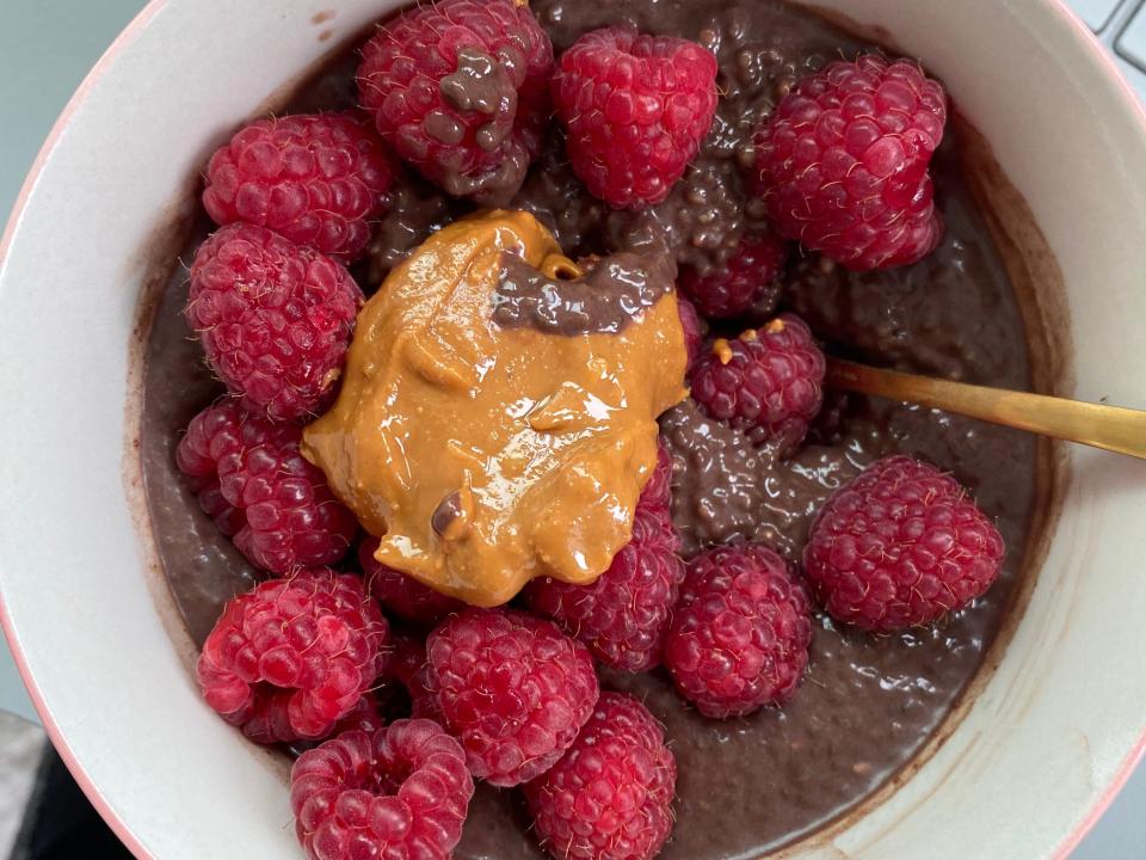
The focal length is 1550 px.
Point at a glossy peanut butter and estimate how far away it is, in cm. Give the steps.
Pixel: (497, 415)
Endpoints: (429, 583), (558, 246)
Apparent size = √((558 - 429)² + (583 - 246)²) = 361 px
True size ≈ 4.2 cm
Depth = focal length × true size / apparent size = 1550 × 4.2 / 361 = 18.0 cm
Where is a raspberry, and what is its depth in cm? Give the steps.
Pixel: (624, 587)
Endpoints: (593, 653), (670, 460)
Apparent size = √((670 - 593)² + (653 - 460)²) = 208 px
True size ≈ 2.5 cm
Depth = focal length × true size / apparent size = 1550 × 2.5 / 208 = 18.6 cm
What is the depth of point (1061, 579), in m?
0.192
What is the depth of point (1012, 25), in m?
0.179
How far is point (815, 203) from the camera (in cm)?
19.0
